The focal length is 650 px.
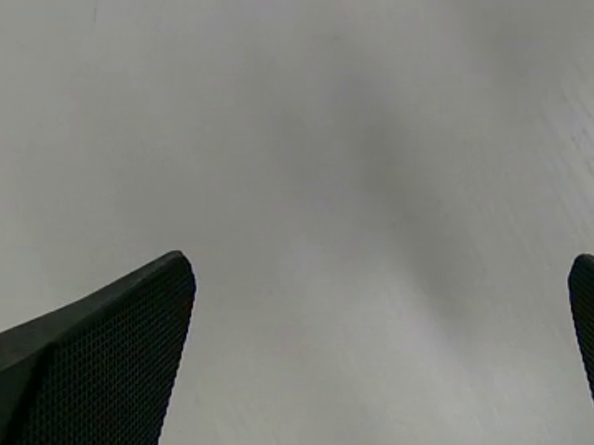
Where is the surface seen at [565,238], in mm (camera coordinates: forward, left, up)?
(286, -124, -8)

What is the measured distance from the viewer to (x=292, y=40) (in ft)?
1.018

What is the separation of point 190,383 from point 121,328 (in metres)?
0.237

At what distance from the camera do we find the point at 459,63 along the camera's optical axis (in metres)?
0.290

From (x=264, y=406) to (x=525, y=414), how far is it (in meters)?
0.128

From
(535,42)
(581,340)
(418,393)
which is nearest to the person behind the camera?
(581,340)

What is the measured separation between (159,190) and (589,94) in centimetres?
21.4

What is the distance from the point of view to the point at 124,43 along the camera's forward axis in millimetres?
334

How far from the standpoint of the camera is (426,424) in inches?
12.30

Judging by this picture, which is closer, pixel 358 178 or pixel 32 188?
pixel 358 178

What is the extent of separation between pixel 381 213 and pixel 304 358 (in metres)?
0.082

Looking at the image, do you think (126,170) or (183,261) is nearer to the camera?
(183,261)

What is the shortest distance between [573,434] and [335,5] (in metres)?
0.233

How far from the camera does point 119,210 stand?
34.4cm

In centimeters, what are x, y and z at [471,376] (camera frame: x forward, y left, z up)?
(30.4, -8.3, -7.4)

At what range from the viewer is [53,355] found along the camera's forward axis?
0.312ft

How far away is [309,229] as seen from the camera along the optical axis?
1.042 feet

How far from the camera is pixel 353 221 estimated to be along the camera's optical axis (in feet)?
1.022

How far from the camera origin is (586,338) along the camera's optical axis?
134 millimetres

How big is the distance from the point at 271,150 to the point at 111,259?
102 mm

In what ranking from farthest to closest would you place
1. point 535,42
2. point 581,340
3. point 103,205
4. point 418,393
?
point 103,205 → point 418,393 → point 535,42 → point 581,340

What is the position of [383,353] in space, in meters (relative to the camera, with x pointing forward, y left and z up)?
(0.314, -0.043, -0.064)

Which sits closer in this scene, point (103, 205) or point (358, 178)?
point (358, 178)
